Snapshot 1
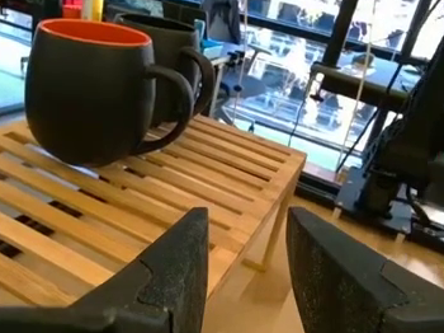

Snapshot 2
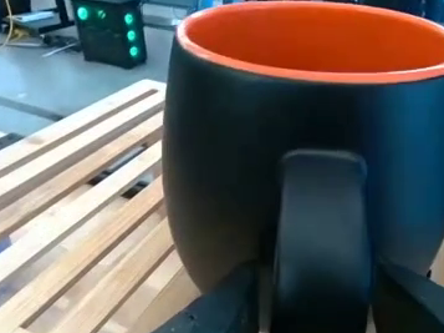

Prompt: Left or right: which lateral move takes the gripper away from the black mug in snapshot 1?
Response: Right.

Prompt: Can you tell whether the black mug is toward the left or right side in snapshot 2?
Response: Right.

